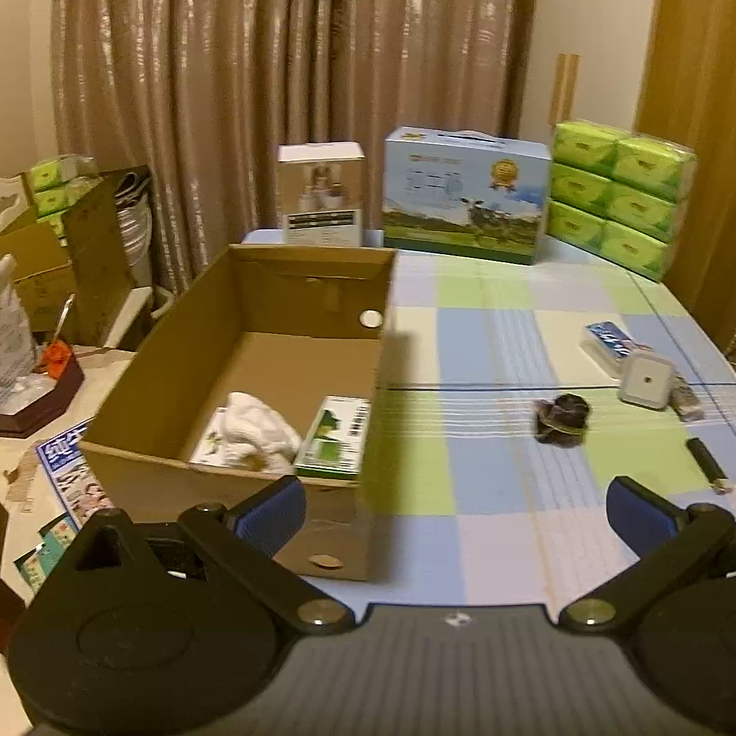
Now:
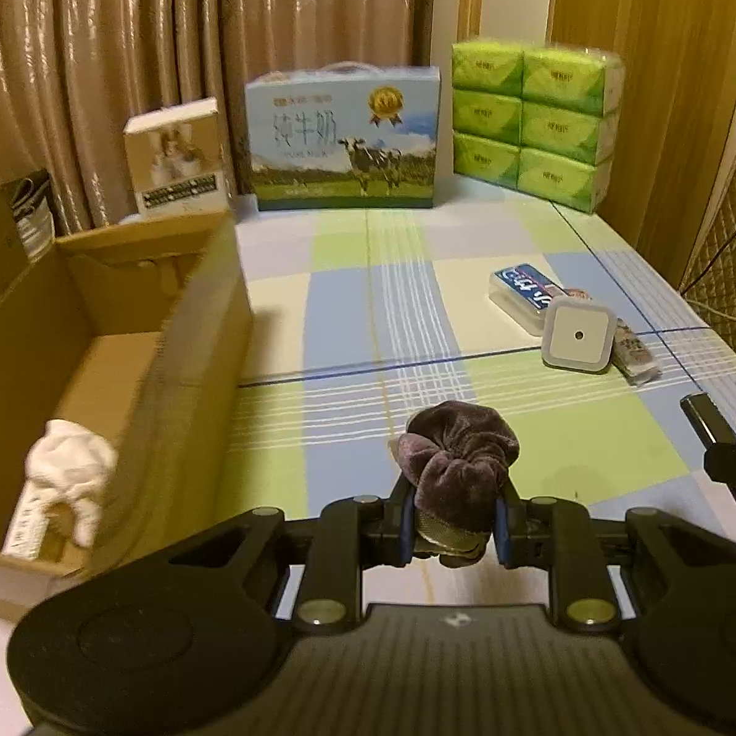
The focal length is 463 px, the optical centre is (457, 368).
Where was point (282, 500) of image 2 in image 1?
[432, 476]
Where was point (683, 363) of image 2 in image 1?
[722, 409]
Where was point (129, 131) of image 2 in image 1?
[282, 159]
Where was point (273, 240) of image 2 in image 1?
[403, 275]
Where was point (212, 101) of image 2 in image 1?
[353, 145]
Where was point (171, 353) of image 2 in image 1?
[382, 354]
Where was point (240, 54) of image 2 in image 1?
[348, 91]
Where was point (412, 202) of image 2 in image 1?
[515, 257]
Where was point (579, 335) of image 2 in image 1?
[647, 381]
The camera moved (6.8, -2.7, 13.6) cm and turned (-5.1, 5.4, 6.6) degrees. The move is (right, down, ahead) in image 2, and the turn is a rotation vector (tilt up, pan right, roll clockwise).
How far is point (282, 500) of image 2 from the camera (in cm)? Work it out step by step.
Match in image 1: (432, 476)
Lens distortion: too large to triangulate
Estimated depth ≈ 30.4 cm
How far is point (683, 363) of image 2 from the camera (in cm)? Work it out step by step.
Match in image 1: (722, 409)
Lens distortion: too large to triangulate
Estimated depth ≈ 44.7 cm
